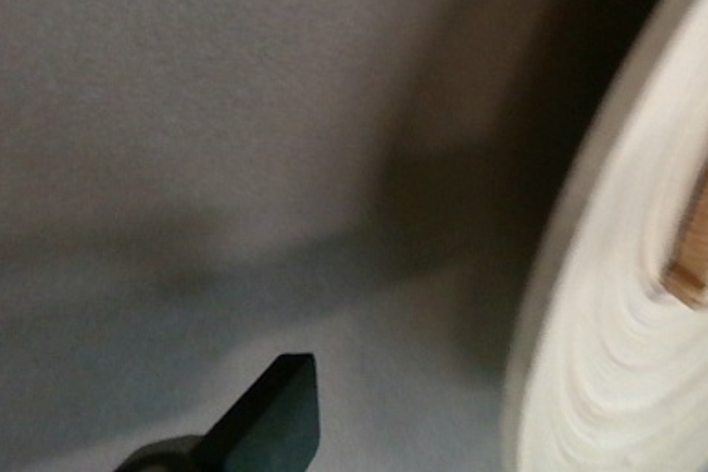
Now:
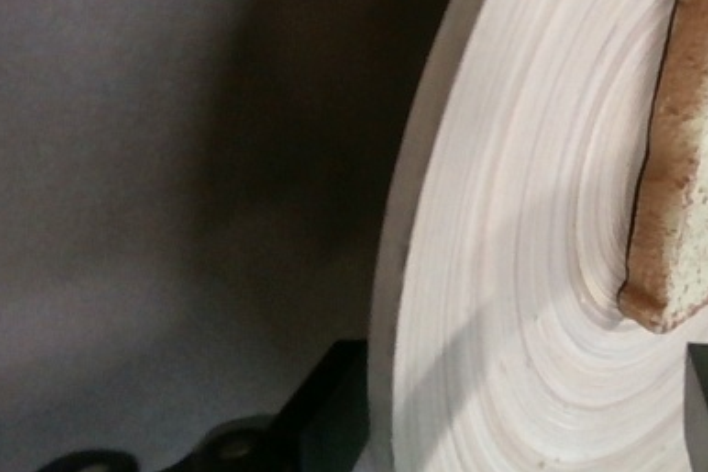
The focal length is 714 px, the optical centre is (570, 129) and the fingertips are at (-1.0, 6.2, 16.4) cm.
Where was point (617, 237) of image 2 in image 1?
[676, 222]
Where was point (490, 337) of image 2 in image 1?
[580, 287]
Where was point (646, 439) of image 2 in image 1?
[659, 403]
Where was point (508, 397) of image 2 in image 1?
[578, 341]
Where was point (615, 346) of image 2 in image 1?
[652, 315]
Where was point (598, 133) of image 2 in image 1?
[688, 130]
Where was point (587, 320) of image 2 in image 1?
[639, 288]
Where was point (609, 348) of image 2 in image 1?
[648, 316]
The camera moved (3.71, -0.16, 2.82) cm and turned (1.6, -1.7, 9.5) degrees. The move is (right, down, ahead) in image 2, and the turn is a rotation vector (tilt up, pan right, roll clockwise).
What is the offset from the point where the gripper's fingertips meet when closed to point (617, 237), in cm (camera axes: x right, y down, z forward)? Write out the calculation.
Same point in image 1: (676, 222)
Lens distortion: small
Without the rotation = (676, 222) rotated by (-1.6, 1.7, -9.5) degrees = (714, 222)
Disparity in x = 714 - 617 = 97 px
Pixels from centre = 714 - 570 = 144 px
Depth = (focal length * move right - pixels from centre * move ahead) / disparity = (714 * 3.71 - 144 * 2.82) / 97 = (2648.94 - 406.08) / 97 = 2242.86 / 97 = 23.1 cm
Right of the camera = (x - centre x) * depth / focal length = (617 - 570) * 23.1 / 714 = 1.5 cm
Down from the camera = (y - centre y) * depth / focal length = (237 - 129) * 23.1 / 714 = 3.5 cm
From the fingertips = (right, down, depth) - fingertips = (1.5, 3.5, 23.1) - (-1.0, 6.2, 16.4) = (2.5, -2.7, 6.7) cm
Would the fingertips close on that exact spot? no
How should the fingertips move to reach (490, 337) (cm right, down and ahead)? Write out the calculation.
Same point in image 1: (580, 287)
Lens distortion: small
Without the rotation = (580, 287) rotated by (-1.6, 1.7, -9.5) degrees = (629, 303)
Disparity in x = 629 - 490 = 139 px
Pixels from centre = 629 - 570 = 59 px
Depth = (focal length * move right - pixels from centre * move ahead) / disparity = (714 * 3.71 - 59 * 2.82) / 139 = (2648.94 - 166.38) / 139 = 2482.56 / 139 = 17.9 cm
Right of the camera = (x - centre x) * depth / focal length = (490 - 570) * 17.9 / 714 = -2.0 cm
Down from the camera = (y - centre y) * depth / focal length = (337 - 129) * 17.9 / 714 = 5.2 cm
From the fingertips = (right, down, depth) - fingertips = (-2.0, 5.2, 17.9) - (-1.0, 6.2, 16.4) = (-1.0, -1.0, 1.5) cm
Would the fingertips close on that exact spot? maybe
